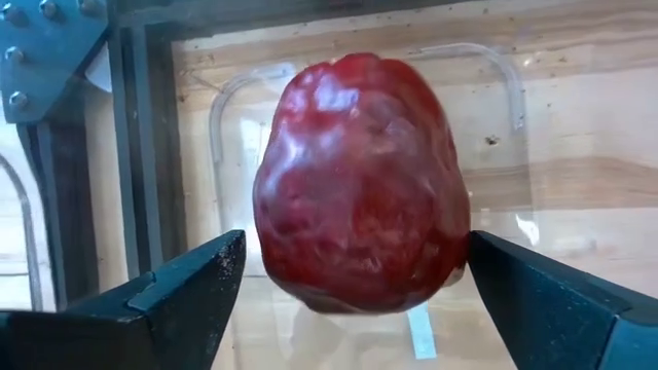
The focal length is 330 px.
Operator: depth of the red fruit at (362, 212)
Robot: 3.3in.
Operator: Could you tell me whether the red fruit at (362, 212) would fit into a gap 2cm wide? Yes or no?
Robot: No.
